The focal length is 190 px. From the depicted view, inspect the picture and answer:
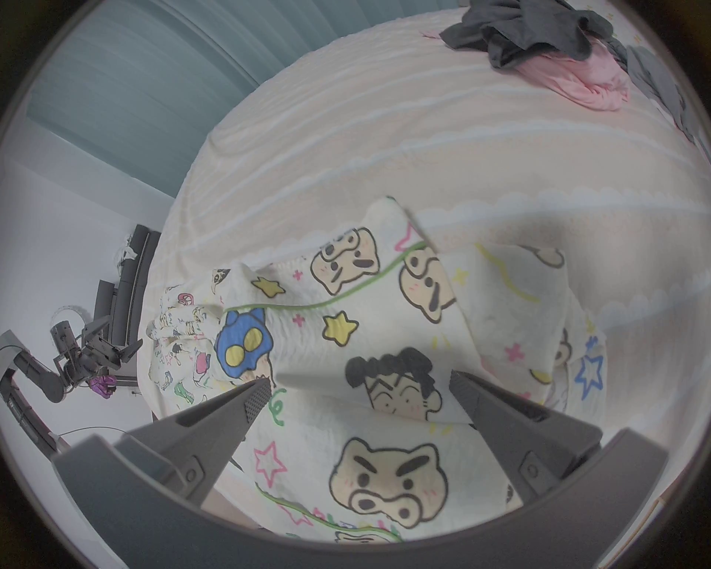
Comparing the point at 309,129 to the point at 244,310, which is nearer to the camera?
the point at 244,310

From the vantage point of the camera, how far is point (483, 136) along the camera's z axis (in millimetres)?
111

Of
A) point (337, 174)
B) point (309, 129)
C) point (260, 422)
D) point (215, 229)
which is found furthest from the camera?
point (215, 229)

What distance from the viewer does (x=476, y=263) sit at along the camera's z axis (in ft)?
0.322

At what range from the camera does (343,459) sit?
0.063m

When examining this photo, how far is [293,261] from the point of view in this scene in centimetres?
15.5

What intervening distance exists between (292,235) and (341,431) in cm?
15.3

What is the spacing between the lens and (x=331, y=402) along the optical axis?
0.087 metres

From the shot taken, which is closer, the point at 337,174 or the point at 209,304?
the point at 337,174

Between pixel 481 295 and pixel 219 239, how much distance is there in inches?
12.63

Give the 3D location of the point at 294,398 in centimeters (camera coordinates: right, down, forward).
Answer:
(-3.2, 6.1, 9.1)

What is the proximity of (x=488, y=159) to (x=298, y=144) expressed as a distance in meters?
0.227

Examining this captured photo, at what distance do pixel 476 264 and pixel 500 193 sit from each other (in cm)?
5.4

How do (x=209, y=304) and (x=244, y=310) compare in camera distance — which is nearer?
(x=244, y=310)

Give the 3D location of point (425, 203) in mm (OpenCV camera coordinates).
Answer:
(48, -55, 120)

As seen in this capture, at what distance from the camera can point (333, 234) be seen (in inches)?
5.70

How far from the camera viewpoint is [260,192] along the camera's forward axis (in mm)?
222

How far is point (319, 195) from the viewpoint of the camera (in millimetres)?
166

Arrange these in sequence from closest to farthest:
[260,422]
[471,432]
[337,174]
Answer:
[471,432]
[260,422]
[337,174]

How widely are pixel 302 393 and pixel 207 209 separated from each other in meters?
0.413

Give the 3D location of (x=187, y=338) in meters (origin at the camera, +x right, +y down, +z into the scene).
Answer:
(-0.227, 0.072, 0.203)

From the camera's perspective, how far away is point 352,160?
0.527 feet

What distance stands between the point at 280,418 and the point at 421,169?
7.48 inches
